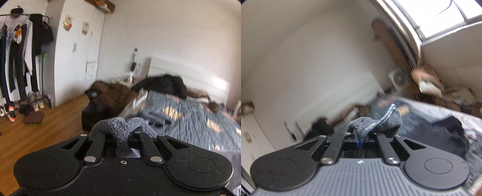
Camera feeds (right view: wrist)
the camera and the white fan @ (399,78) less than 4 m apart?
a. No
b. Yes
b. Yes
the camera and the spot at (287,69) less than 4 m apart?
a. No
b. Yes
b. Yes
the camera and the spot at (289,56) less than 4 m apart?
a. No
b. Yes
b. Yes
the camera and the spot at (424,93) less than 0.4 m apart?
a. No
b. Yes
a. No
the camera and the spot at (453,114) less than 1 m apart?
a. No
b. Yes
b. Yes
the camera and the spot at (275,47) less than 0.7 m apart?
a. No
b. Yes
a. No
